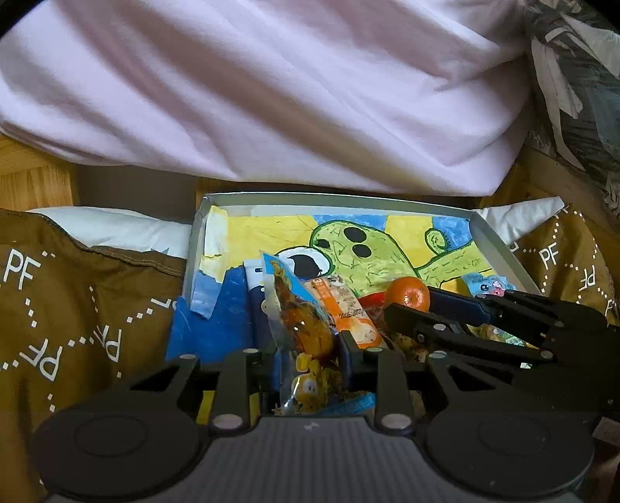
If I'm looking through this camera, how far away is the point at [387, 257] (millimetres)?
294 millimetres
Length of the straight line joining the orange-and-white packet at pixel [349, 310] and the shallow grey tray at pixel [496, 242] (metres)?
0.25 metres
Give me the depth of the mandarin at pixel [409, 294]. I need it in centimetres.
18 centimetres
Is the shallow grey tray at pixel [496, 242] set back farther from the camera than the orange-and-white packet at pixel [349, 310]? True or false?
true
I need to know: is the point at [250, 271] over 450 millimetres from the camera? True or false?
false
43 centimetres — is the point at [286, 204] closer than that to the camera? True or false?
true
